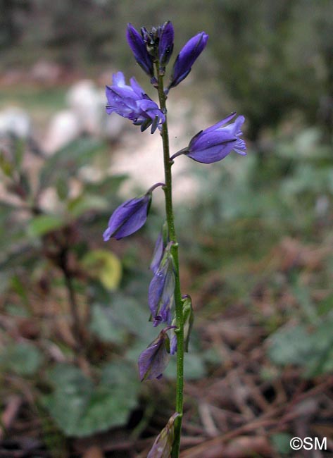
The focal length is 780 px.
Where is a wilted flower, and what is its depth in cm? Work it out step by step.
Pixel: (162, 289)
Opposite edges: (156, 325), (170, 242)
Apparent size = sqrt((170 - 156)^2 + (325 - 242)^2) = 84 px
Real size ≈ 1.3 cm
Depth = focal length * real size / apparent size = 780 * 1.3 / 84 = 12.1 cm
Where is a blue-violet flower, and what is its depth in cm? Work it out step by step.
Pixel: (216, 141)
Opposite edges: (171, 159), (241, 130)
Apparent size = sqrt((241 - 171)^2 + (159 - 130)^2) = 76 px
Real size ≈ 1.2 cm
Depth = focal length * real size / apparent size = 780 * 1.2 / 76 = 12.3 cm
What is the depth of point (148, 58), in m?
0.119
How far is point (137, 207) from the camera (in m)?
0.124
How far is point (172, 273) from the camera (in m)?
0.121
